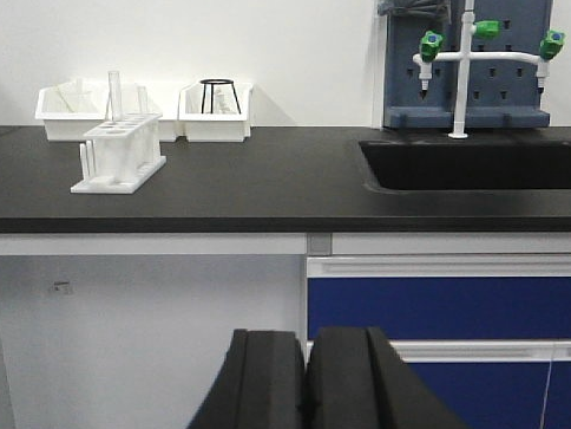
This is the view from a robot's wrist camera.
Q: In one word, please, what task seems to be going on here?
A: Unclear
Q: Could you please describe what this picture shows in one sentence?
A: A dark gripper points toward a laboratory bench with a black top, which holds a white tube rack, white trays and a black sink with green-handled taps.
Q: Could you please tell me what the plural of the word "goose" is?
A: It is "geese".
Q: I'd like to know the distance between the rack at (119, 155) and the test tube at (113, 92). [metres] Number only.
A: 0.12
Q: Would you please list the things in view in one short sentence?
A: There is a white tube rack, two white trays, a black stand, a sink, taps with green handles, a blue pegboard, cabinets and a dark gripper.
